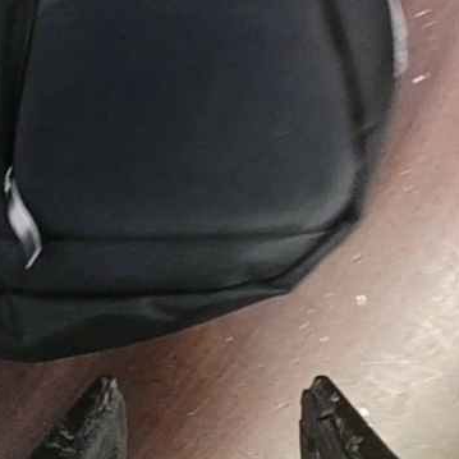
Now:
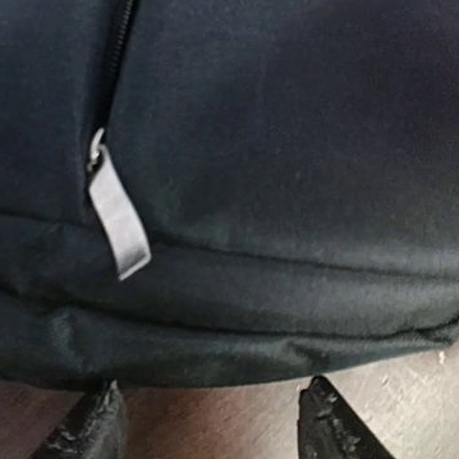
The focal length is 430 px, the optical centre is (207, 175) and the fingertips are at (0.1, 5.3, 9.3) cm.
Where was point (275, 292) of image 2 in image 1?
[132, 263]
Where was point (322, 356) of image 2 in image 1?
[182, 309]
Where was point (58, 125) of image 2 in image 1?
out of view
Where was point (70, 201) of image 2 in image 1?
out of view
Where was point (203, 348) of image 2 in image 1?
[95, 310]
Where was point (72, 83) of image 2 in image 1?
out of view
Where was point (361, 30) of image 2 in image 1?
[193, 43]
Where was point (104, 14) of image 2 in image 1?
out of view
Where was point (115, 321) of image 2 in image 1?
[35, 299]
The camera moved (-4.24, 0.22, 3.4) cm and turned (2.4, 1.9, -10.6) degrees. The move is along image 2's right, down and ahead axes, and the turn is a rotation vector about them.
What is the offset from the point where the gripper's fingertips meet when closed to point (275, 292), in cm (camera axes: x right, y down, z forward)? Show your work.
Match in image 1: (132, 263)
Lens distortion: small
Without the rotation = (132, 263) rotated by (-2.4, -1.9, 10.6) degrees = (100, 266)
Disparity in x = 100 - 275 = -175 px
Pixels from centre = 100 - 207 = -107 px
Depth = (focal length × move right - pixels from centre × move ahead) / disparity = (430 × (-4.24) - (-107) × 3.4) / (-175) = (-1823.2 - (-363.8)) / (-175) = -1459.4 / (-175) = 8.3 cm
Right of the camera = (x - centre x) × depth / focal length = (275 - 207) × 8.3 / 430 = 1.3 cm
Down from the camera = (y - centre y) × depth / focal length = (292 - 175) × 8.3 / 430 = 2.3 cm
From the fingertips = (right, down, depth) - fingertips = (1.3, 2.3, 8.3) - (0.1, 5.3, 9.3) = (1.2, -3.0, -1.0) cm
Is that point where the fingertips would close? no
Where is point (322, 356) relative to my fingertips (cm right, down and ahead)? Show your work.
Match in image 1: (182, 309)
Lens distortion: large, but it mostly cancels out here
Without the rotation = (182, 309) rotated by (-2.4, -1.9, 10.6) degrees = (141, 321)
Disparity in x = 141 - 322 = -181 px
Pixels from centre = 141 - 207 = -66 px
Depth = (focal length × move right - pixels from centre × move ahead) / disparity = (430 × (-4.24) - (-66) × 3.4) / (-181) = (-1823.2 - (-224.4)) / (-181) = -1598.8 / (-181) = 8.8 cm
Right of the camera ≈ 2.6 cm
Down from the camera ≈ 4.1 cm
From the fingertips = (right, down, depth) - fingertips = (2.6, 4.1, 8.8) - (0.1, 5.3, 9.3) = (2.5, -1.2, -0.5) cm
Is that point where the fingertips would close? maybe
